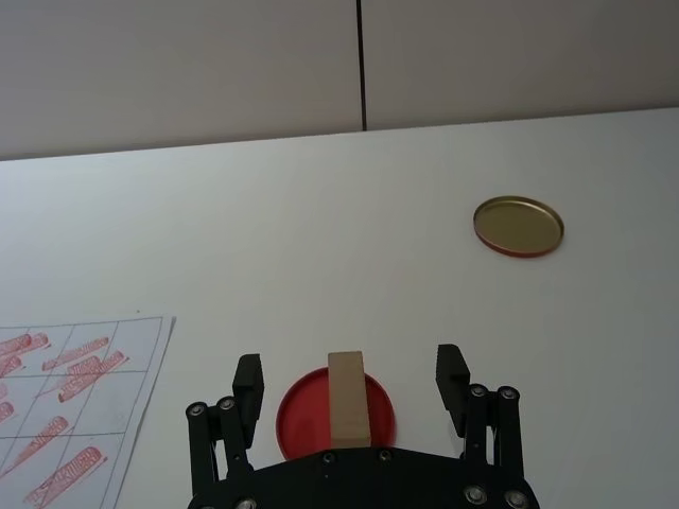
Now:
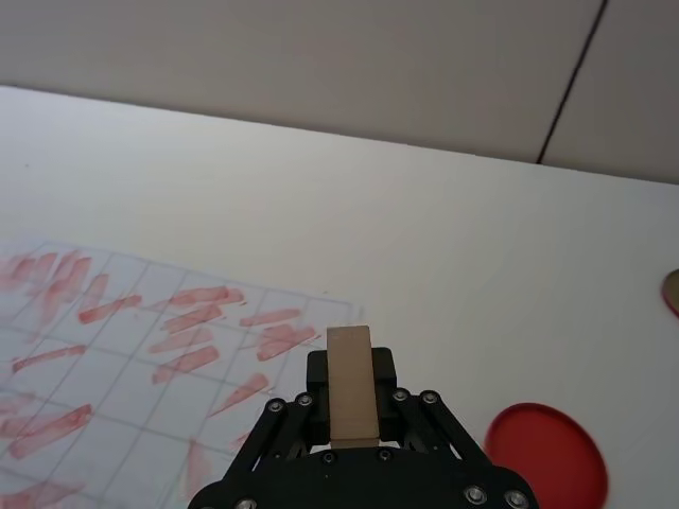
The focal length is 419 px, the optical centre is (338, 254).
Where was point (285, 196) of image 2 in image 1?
[99, 222]
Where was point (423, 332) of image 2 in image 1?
[237, 327]
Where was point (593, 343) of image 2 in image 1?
[407, 294]
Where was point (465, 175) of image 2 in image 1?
[286, 159]
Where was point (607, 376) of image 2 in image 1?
[419, 324]
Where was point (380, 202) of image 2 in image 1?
[198, 205]
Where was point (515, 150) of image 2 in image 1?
[334, 124]
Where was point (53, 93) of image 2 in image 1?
out of view
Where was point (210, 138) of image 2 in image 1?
[21, 180]
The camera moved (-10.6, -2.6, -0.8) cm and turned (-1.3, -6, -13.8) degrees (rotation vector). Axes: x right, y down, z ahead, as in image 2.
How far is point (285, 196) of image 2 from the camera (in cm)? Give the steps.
In image 1: (99, 222)
Lens distortion: small
Corrected for the turn = (99, 222) rotated by (1.3, 6, 13.8) degrees = (168, 166)
Parallax in x = 168 - 285 = -117 px
Pixels from centre = 168 - 338 = -170 px
Depth = (focal length * move right - pixels from centre * move ahead) / parallax = (419 * (-10.6) - (-170) * (-0.8)) / (-117) = (-4441.4 - 136) / (-117) = -4577.4 / (-117) = 39.1 cm
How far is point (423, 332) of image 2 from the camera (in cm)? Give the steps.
In image 1: (237, 327)
Lens distortion: small
Corrected for the turn = (237, 327) rotated by (1.3, 6, 13.8) degrees = (269, 296)
Parallax in x = 269 - 423 = -154 px
Pixels from centre = 269 - 338 = -69 px
Depth = (focal length * move right - pixels from centre * move ahead) / parallax = (419 * (-10.6) - (-69) * (-0.8)) / (-154) = (-4441.4 - 55.2) / (-154) = -4496.6 / (-154) = 29.2 cm
